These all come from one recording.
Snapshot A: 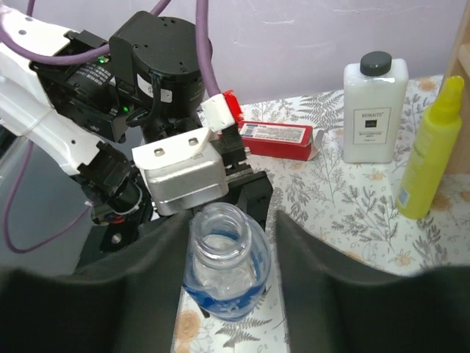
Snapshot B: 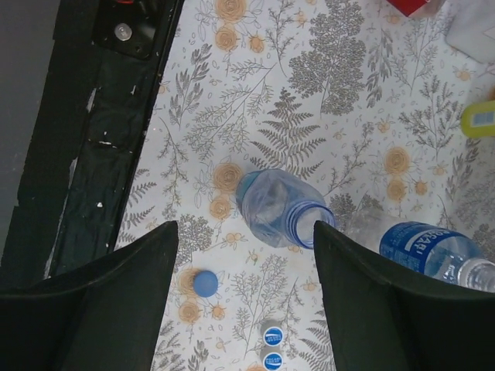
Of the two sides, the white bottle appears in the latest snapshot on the right.
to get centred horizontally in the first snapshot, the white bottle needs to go left.
